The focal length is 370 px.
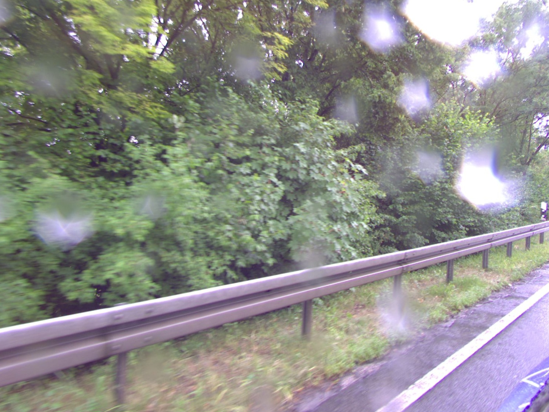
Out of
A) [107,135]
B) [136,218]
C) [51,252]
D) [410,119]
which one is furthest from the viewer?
[410,119]

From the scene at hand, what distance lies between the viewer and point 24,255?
142 inches

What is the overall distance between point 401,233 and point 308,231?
5.46 metres

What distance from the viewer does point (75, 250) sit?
3720 millimetres

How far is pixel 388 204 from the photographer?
9696mm

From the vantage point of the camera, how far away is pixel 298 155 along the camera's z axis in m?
5.79

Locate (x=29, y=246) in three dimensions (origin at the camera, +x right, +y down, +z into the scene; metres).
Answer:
(-2.51, 0.40, 3.57)

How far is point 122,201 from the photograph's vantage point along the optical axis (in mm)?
3325

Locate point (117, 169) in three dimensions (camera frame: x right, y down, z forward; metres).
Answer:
(-2.31, -0.50, 5.20)

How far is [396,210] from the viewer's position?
9.45 meters

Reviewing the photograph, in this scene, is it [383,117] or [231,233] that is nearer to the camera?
[231,233]

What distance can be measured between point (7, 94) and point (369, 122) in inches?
303

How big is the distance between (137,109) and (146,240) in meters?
3.97

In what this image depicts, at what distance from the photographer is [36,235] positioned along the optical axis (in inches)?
137

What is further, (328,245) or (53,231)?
(328,245)

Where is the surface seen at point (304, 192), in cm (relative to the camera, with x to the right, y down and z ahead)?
(49, -22, 625)

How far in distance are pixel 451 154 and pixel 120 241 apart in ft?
32.0

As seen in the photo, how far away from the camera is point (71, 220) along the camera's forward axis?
3407 mm

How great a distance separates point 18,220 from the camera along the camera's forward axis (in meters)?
3.00

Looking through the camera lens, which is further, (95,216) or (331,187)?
(331,187)

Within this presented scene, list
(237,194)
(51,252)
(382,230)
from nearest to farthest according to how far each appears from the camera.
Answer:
(51,252) → (237,194) → (382,230)

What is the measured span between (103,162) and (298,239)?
303cm

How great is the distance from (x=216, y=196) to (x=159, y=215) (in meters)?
0.86
